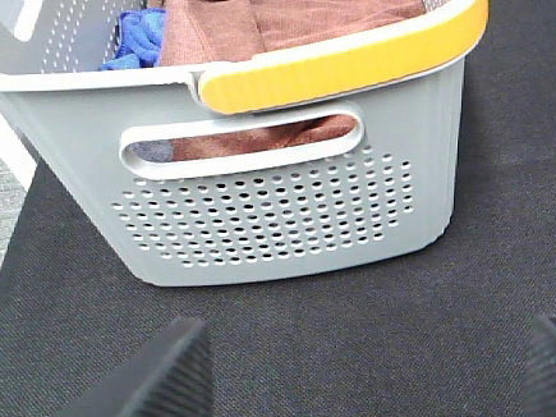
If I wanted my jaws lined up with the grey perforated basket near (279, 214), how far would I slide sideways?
4.7 cm left.
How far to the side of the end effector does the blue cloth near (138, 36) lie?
17.0 cm left.
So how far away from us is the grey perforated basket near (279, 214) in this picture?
~37.1 cm.
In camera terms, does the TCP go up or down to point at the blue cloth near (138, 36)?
Up.
